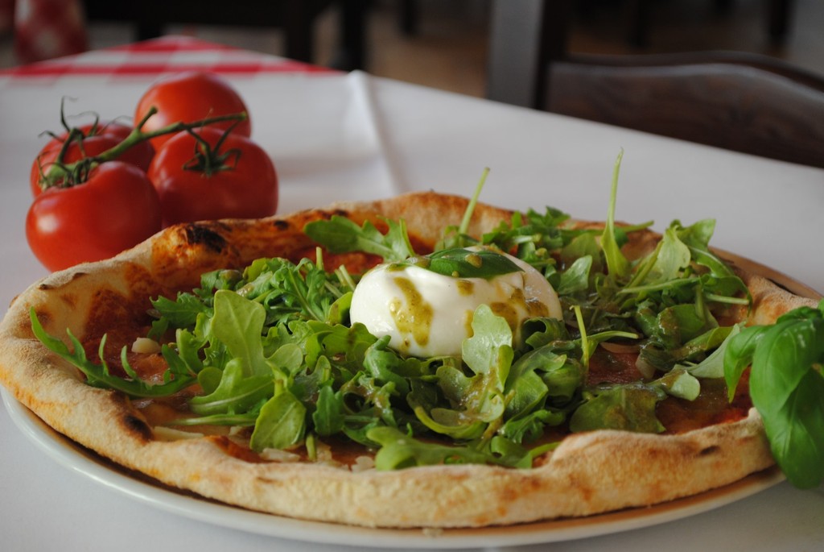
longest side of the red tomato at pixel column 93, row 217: 6.8 centimetres
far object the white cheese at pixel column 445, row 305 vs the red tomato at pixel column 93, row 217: the red tomato
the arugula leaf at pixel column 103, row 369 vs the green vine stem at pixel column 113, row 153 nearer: the arugula leaf
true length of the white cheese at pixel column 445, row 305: 8.4 centimetres
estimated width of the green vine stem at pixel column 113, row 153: 0.5 centimetres
